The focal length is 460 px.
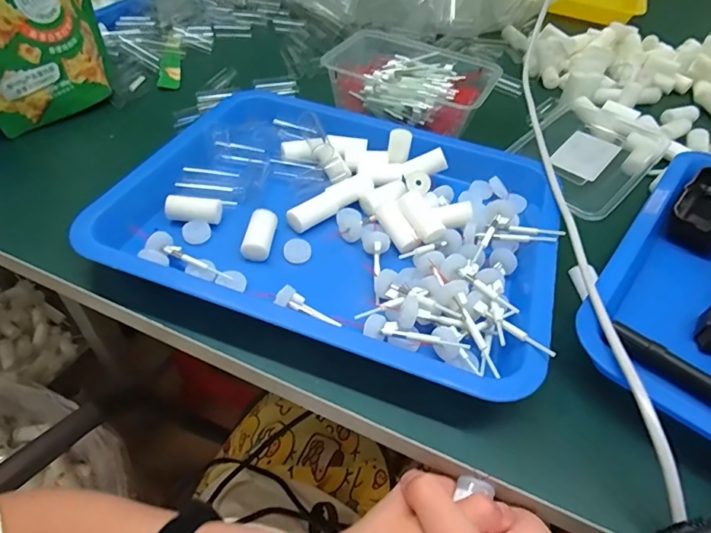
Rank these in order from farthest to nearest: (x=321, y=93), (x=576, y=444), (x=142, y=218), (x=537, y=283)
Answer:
1. (x=321, y=93)
2. (x=142, y=218)
3. (x=537, y=283)
4. (x=576, y=444)

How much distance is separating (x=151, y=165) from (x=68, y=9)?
0.208 meters

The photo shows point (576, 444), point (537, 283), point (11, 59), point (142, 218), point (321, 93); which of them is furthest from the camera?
point (321, 93)

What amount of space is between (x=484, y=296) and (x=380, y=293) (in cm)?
7.1

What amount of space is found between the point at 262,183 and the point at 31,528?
29.0cm

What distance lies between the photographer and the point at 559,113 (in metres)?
0.534

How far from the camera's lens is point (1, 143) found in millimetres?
436

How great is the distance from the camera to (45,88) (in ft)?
1.444

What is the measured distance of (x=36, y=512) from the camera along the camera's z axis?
0.281 metres

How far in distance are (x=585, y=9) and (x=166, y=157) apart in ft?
2.412

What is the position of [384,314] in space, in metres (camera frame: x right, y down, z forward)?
(0.019, 0.033, 0.311)

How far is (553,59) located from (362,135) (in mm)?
338

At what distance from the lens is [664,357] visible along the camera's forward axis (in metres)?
0.304

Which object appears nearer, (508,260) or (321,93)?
(508,260)

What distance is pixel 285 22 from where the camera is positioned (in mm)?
669

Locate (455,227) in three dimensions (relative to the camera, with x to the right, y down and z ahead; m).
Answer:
(0.080, -0.031, 0.367)

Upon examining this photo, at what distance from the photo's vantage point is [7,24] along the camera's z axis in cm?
39.8

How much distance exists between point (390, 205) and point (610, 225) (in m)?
0.207

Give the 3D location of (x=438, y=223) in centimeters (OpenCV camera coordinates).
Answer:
(6.4, -3.3, 35.7)

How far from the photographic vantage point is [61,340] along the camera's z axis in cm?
81.9

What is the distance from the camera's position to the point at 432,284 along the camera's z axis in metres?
0.327

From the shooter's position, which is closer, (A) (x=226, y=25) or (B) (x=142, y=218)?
(B) (x=142, y=218)

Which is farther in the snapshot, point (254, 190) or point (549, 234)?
point (254, 190)
